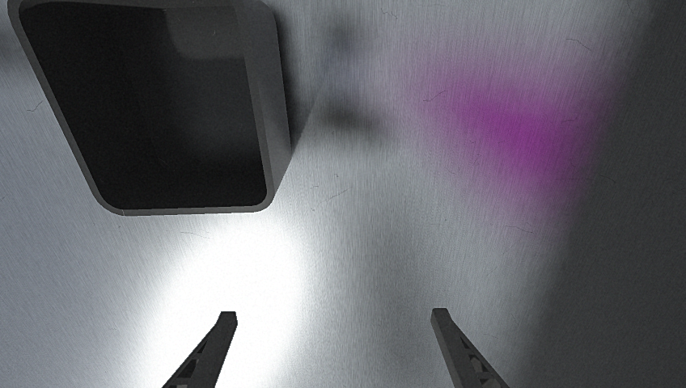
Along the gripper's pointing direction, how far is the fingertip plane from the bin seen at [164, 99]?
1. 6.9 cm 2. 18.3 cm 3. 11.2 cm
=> 3.
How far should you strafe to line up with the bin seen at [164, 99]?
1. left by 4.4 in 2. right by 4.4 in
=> 1.
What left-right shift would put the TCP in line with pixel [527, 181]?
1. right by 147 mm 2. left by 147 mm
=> 1.
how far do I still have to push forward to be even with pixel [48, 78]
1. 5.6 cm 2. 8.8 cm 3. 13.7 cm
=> 1.
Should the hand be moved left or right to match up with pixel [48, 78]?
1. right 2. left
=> 2.
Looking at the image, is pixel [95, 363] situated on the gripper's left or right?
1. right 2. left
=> 2.
